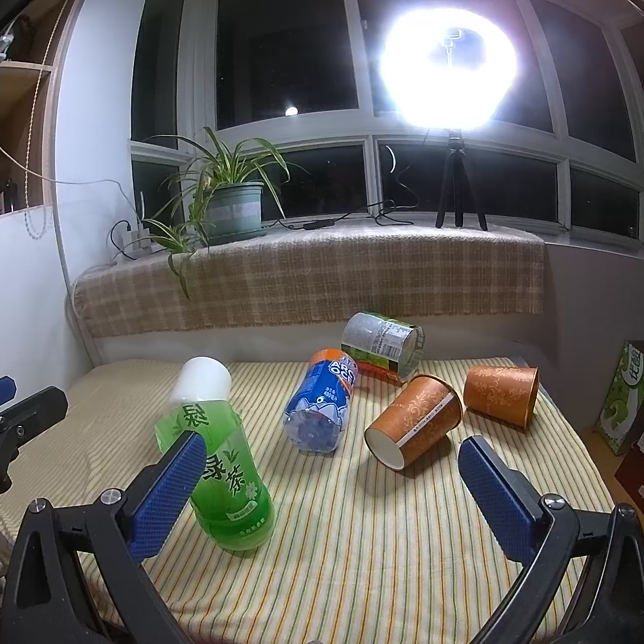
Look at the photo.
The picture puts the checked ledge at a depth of 18.4 inches.
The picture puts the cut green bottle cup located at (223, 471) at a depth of 6.7 inches.
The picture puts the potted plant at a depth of 21.6 inches.
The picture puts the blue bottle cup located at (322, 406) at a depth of 11.5 inches.
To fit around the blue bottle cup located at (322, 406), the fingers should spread 2.3 inches.
